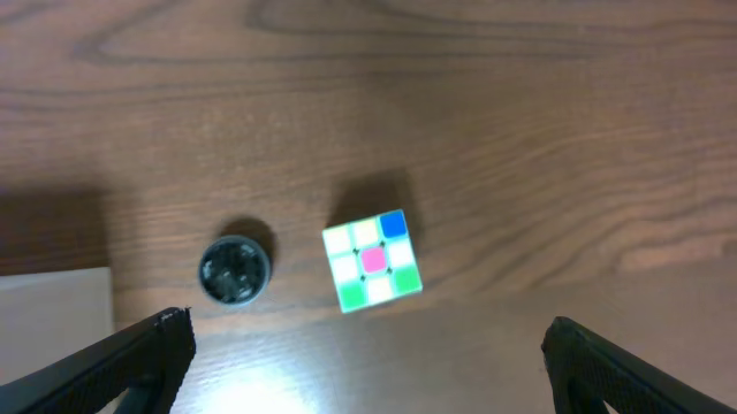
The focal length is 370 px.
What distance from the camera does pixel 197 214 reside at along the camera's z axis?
0.297 meters

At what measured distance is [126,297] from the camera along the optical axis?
0.289 metres

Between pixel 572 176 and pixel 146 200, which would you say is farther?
pixel 572 176

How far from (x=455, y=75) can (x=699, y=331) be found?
0.309 m

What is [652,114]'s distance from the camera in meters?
0.331

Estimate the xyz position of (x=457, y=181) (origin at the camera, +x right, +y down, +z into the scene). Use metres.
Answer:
(0.078, -0.020, 0.314)

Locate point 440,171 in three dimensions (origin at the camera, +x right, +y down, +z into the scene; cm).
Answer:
(6.3, -2.8, 31.3)

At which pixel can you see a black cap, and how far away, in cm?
(236, 271), 27.3 cm

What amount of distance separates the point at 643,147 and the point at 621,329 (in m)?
0.161

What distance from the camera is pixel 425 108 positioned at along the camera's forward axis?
0.315m

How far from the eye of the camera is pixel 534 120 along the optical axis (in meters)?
0.322

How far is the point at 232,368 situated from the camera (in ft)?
0.959

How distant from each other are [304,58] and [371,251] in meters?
0.174

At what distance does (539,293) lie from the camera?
314 mm

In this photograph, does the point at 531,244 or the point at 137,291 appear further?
the point at 531,244

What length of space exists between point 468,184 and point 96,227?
0.300 meters

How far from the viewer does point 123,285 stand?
0.289 meters

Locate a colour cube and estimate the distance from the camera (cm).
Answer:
(372, 261), 24.8 cm
